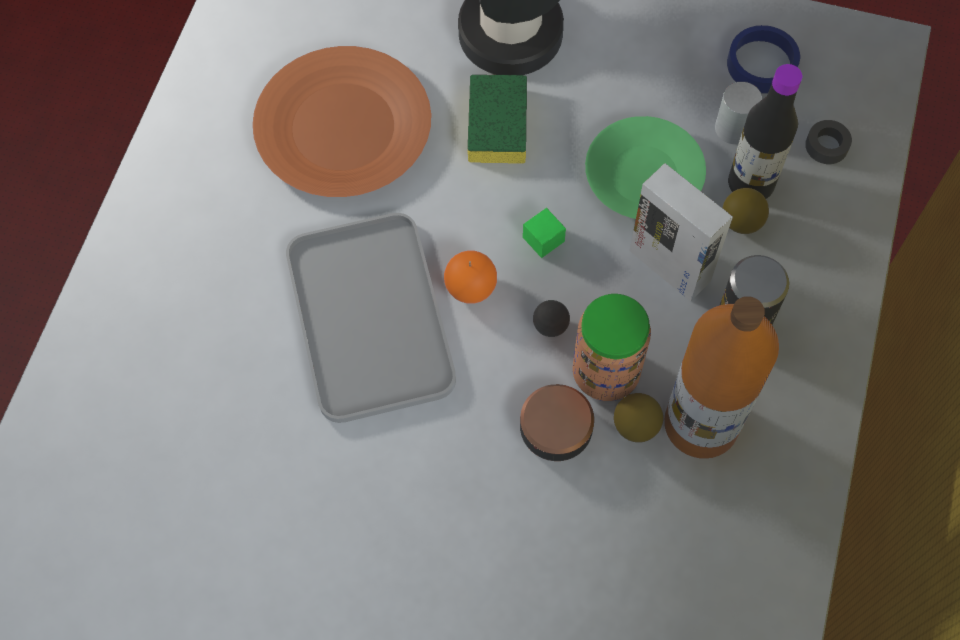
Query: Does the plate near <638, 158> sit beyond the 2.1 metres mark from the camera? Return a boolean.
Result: false
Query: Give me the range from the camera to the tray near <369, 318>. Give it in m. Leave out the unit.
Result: 1.58
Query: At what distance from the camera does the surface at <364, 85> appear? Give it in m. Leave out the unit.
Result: 1.72
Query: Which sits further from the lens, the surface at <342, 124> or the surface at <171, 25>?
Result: surface at <171, 25>
